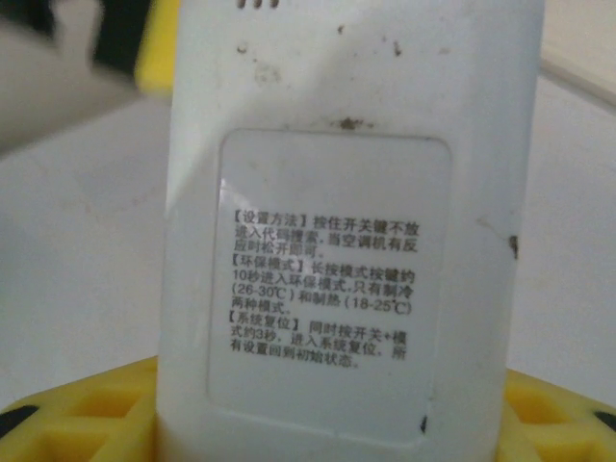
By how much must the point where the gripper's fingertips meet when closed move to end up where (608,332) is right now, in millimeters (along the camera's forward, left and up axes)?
(191, -229, -44)

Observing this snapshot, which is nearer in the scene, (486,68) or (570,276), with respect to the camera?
(486,68)

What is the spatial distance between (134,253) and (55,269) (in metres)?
0.085

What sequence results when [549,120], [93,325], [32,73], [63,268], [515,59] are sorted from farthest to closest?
1. [32,73]
2. [549,120]
3. [63,268]
4. [93,325]
5. [515,59]

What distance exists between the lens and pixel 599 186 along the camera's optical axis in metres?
0.366

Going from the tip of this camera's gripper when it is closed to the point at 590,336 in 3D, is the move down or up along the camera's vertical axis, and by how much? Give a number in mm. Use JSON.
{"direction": "down", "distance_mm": 46}

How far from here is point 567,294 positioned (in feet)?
1.003

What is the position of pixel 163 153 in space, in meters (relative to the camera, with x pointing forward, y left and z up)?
(0.476, 0.180, 0.098)

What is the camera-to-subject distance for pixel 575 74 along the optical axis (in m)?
0.470

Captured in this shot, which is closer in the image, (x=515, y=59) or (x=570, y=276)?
(x=515, y=59)

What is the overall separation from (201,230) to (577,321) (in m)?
0.334

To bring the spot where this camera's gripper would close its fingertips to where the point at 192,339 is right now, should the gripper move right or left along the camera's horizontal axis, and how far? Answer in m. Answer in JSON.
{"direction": "left", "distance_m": 0.019}

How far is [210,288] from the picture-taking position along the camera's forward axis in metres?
0.058

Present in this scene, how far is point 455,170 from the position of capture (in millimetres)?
51

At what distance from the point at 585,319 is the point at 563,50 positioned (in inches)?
14.35

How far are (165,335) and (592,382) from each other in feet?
1.046

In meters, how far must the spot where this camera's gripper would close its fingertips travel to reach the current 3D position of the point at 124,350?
0.288

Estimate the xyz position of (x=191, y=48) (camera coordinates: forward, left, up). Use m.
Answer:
(0.059, 0.018, 0.029)

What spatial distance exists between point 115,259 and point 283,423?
1.252 ft

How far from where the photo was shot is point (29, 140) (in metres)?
0.581

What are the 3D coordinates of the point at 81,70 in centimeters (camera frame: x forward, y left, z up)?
(55.4, 33.3, 23.7)

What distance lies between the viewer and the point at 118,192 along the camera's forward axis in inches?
17.48

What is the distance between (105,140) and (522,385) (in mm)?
562

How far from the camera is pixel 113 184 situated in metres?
0.454

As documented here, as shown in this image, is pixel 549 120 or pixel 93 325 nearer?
pixel 93 325

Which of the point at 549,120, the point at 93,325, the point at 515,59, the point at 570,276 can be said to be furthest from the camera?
the point at 549,120

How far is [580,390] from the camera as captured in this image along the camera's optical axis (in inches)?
10.41
